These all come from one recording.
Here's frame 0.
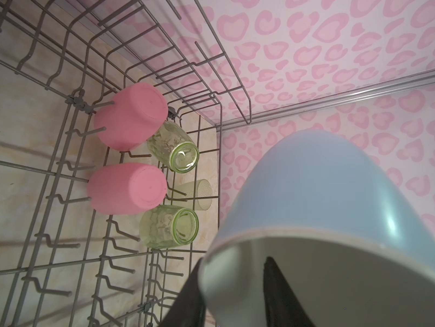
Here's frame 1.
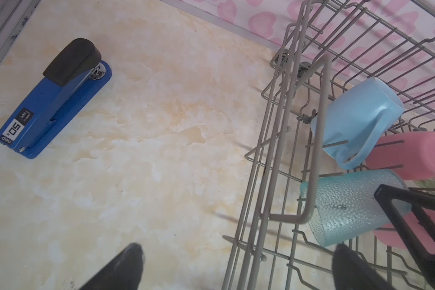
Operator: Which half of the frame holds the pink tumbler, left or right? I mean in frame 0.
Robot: Left.
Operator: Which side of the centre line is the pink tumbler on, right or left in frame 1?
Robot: Right.
